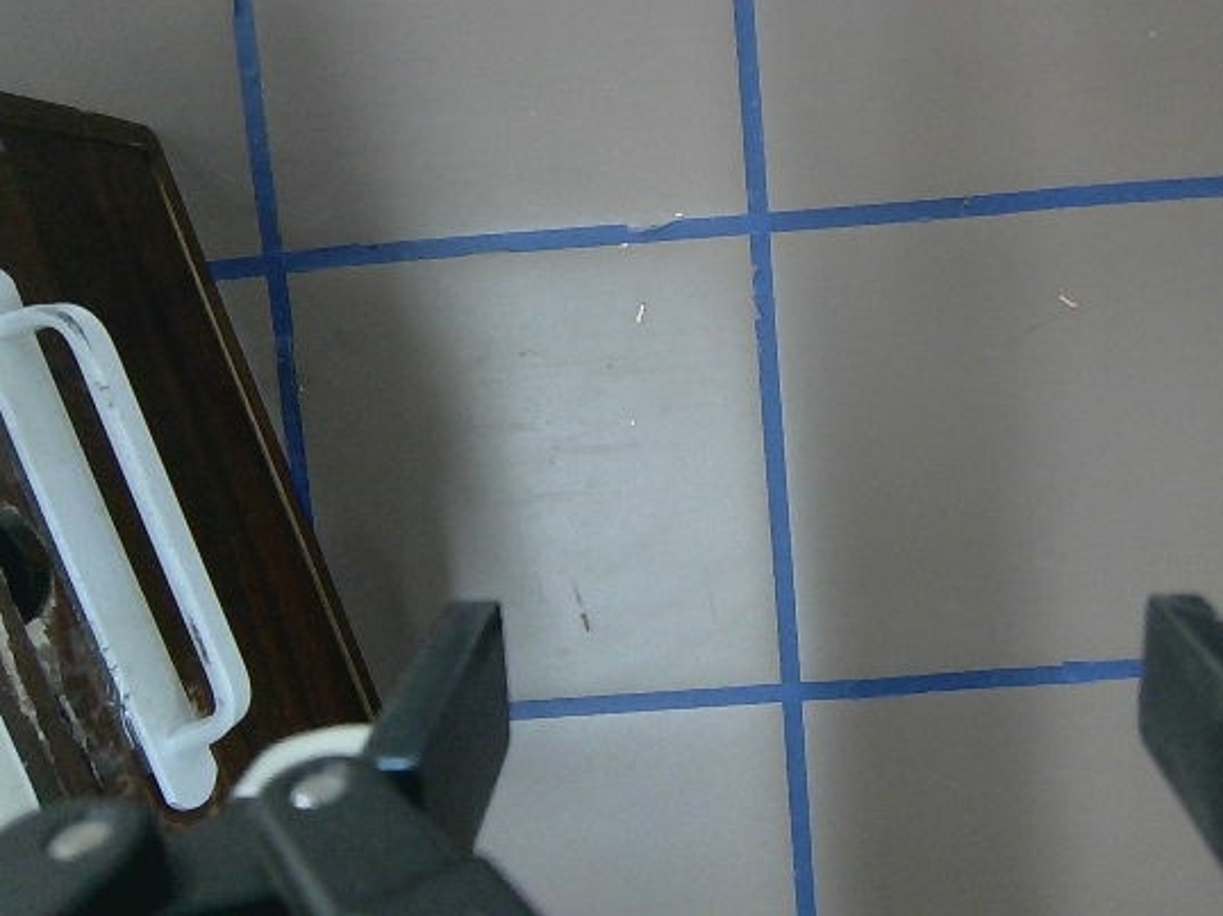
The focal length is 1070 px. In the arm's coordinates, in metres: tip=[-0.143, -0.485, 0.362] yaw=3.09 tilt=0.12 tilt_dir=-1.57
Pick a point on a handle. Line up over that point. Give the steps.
Handle: pixel (173, 739)
Spot straight below the gripper: (792, 379)
Gap right in the image: about -0.218 m
Gap up in the image: about -0.105 m
Image right, in the arm's axes = (cos(yaw), sin(yaw)) = (cos(3.09), sin(3.09)) = (-0.999, 0.052)
Image up, in the arm's axes = (-sin(yaw), cos(yaw)) = (-0.052, -0.999)
Move = gap right * image right + gap up * image up = -0.218 * (-0.999, 0.052) + (-0.105) * (-0.052, -0.999) = (0.223, 0.094) m
Target = tip + move = (-0.143, -0.485) + (0.223, 0.094) = (0.080, -0.391) m
Distance to move = sqrt(0.223^2 + 0.094^2) = 0.242 m
Lined up already (within 0.02 m)? 0.242 >= 0.02, so no
